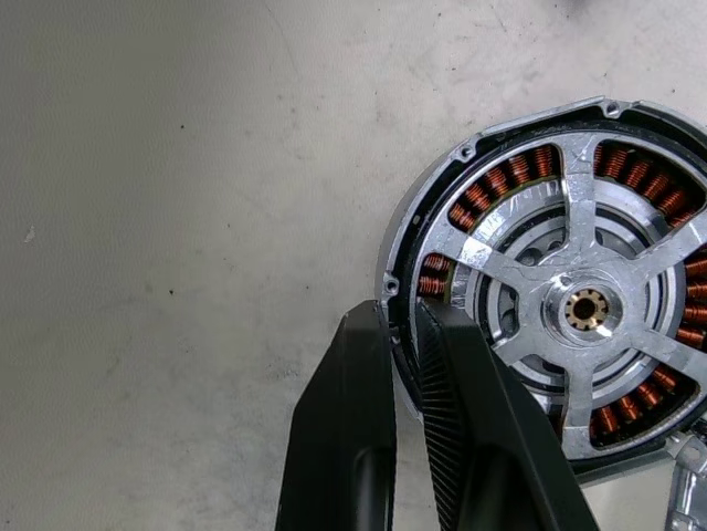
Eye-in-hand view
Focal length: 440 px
[request] how far apart the spot at pixel [554, 32] and the spot at pixel [568, 170]
Answer in inches. Digits only.
[reply] 2.2
[request] Say the depth of the spot at pixel [554, 32]. Answer in inches. Digits only.
[reply] 5.0
[request] Depth of the spot at pixel [535, 148] from the viewer? Answer in inches. Digits only.
[reply] 4.0
[request] What depth would a depth sensor at the camera report for the spot at pixel [568, 170]? Answer in inches. Digits only.
[reply] 3.9
[request] please estimate depth for the spot at pixel [506, 56]
Answer in inches. Digits only.
[reply] 5.0
